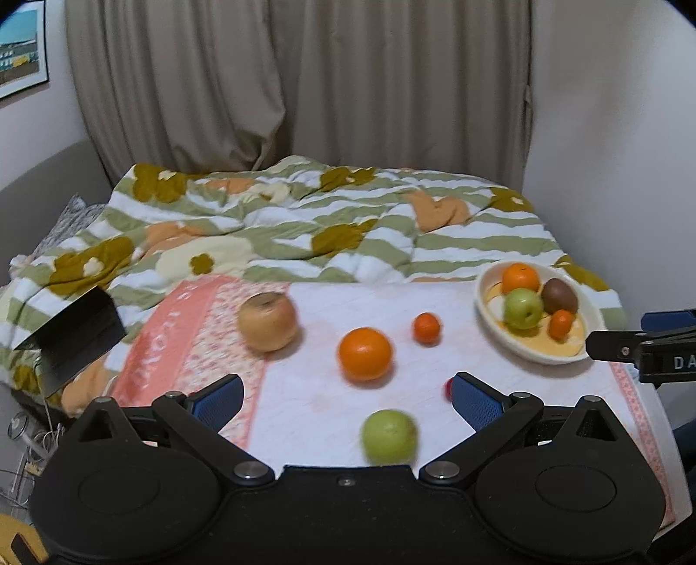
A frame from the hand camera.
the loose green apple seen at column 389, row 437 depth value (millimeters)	254
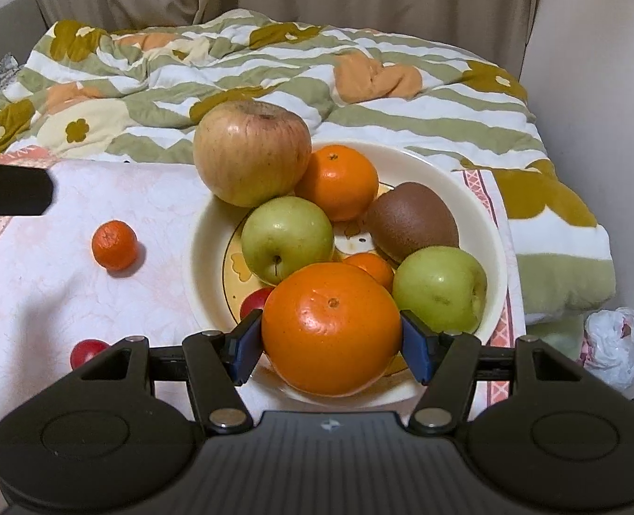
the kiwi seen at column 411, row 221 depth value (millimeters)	211
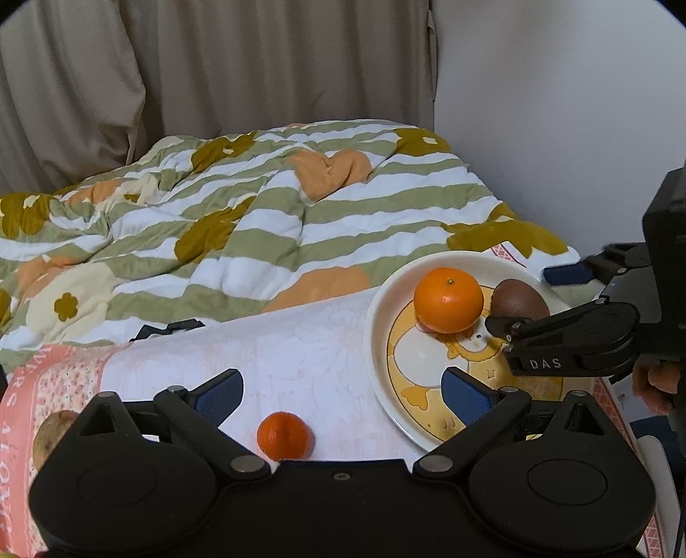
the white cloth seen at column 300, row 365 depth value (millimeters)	262
